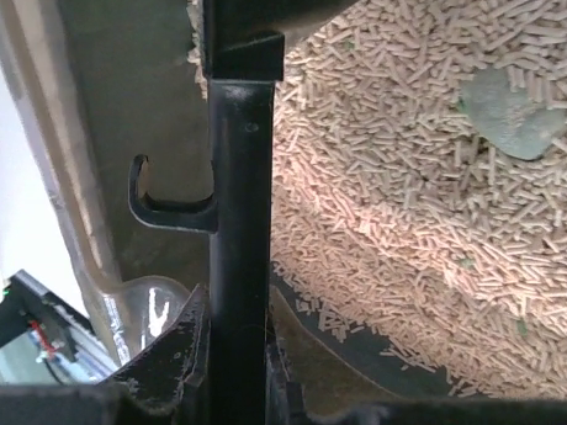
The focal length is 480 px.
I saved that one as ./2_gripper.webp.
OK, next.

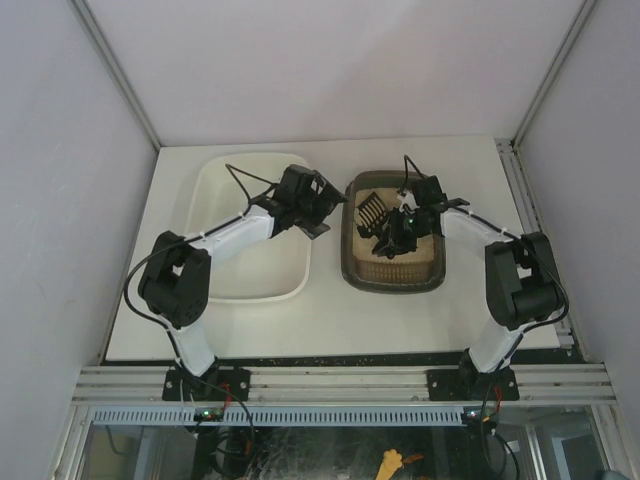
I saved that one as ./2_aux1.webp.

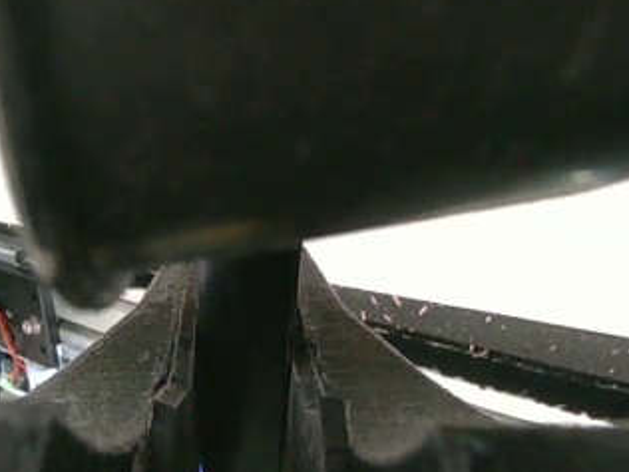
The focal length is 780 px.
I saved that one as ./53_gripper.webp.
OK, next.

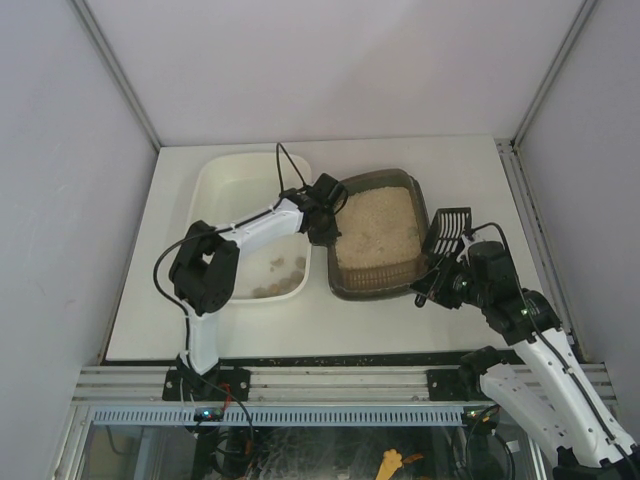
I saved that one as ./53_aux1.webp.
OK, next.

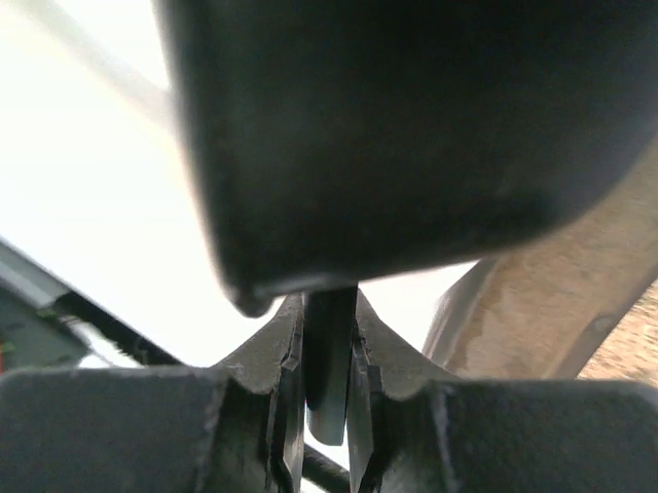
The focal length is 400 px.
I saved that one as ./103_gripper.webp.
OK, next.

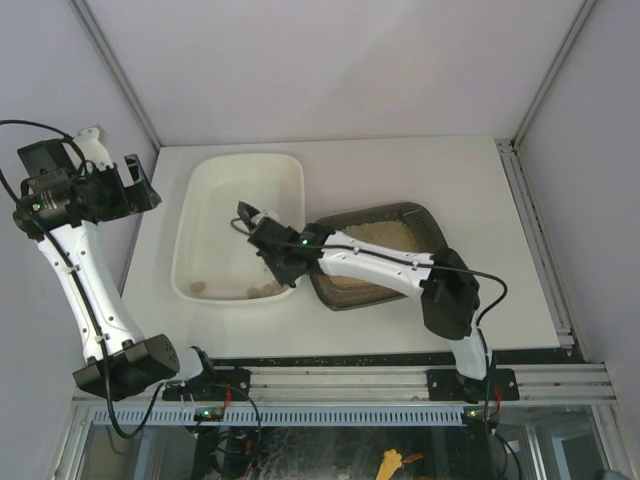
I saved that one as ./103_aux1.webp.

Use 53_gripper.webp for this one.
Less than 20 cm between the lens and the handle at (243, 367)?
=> yep
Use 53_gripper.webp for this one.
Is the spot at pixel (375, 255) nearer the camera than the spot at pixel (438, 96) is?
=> nope
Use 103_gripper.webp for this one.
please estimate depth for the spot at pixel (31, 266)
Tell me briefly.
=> The depth is 27.2 cm.
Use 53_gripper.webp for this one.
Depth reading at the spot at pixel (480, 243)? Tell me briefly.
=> About 31.6 cm.
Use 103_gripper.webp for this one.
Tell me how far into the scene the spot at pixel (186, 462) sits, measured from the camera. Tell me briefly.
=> It's 3.0 cm away.
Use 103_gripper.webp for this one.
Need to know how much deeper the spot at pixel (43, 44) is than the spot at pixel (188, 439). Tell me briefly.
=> My estimate is 19.2 cm.
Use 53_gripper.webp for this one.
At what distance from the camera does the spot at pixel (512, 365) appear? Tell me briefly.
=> 32.8 cm, roughly.
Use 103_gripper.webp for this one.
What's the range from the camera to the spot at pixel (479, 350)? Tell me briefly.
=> The spot at pixel (479, 350) sits about 19.1 cm away.
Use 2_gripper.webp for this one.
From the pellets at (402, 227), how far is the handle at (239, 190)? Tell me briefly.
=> That's roughly 7.8 cm.
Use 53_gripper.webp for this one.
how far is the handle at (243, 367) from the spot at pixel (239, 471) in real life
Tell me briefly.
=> They're about 2.1 cm apart.
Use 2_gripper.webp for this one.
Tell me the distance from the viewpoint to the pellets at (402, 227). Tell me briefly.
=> Looks like 15.3 cm.
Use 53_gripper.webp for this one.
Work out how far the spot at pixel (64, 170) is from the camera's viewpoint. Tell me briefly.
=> Close to 5.9 cm.
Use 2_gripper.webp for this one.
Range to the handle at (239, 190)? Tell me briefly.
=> 9.0 cm.
